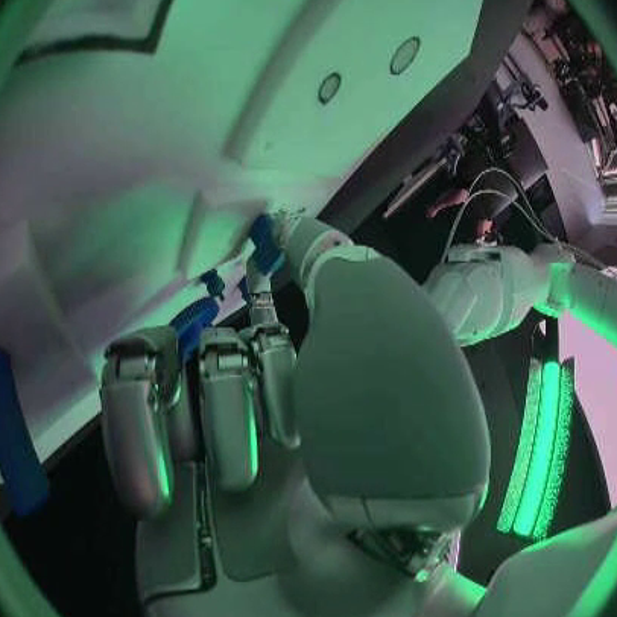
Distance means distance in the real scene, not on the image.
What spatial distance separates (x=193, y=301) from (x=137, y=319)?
0.059m

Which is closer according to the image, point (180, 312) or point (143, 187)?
point (143, 187)

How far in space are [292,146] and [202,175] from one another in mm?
43

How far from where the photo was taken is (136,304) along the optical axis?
9.3cm

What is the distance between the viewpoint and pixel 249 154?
0.072 metres

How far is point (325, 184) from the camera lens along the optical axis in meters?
0.161

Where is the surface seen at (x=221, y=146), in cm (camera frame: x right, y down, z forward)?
(-3.4, -5.1, 6.7)

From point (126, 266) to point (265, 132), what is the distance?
0.247ft

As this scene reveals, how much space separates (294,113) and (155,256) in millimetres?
82

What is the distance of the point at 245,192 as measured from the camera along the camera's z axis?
95 mm

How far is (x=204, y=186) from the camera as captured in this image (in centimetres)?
7.6

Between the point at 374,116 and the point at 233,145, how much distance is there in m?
0.101

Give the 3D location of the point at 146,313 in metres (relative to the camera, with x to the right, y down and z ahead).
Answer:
(-0.106, 0.003, 0.110)

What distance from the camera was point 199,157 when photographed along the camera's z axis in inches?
2.49

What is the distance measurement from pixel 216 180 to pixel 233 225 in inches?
1.23

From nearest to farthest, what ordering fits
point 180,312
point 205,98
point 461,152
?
point 205,98, point 180,312, point 461,152

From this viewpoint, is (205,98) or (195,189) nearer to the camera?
(205,98)

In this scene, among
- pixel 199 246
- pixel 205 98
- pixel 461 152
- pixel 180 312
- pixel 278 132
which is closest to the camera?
pixel 205 98

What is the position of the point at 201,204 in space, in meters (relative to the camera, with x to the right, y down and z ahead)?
(-0.047, -0.037, 0.079)

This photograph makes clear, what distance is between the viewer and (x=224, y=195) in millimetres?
85

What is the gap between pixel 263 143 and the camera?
0.237 ft

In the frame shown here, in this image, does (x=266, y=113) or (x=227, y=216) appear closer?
(x=266, y=113)

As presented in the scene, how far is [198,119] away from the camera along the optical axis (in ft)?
0.165
